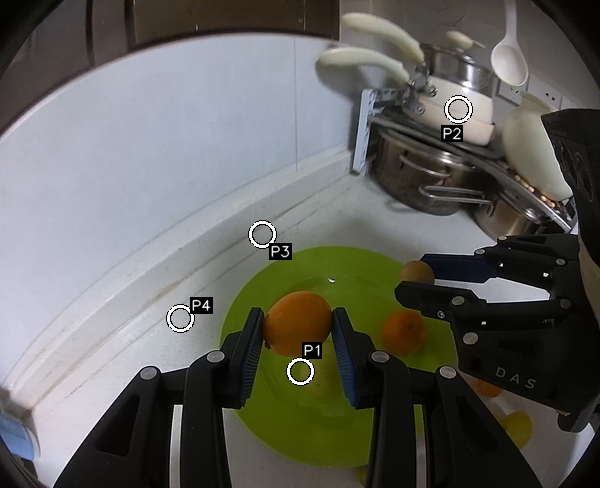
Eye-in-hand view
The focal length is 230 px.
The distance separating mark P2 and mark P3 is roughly 340 millimeters.
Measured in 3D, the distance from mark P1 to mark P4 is 146 millimeters.
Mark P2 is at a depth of 218 millimeters.
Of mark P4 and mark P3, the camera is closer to mark P4.
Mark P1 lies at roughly 157 millimeters from the camera.
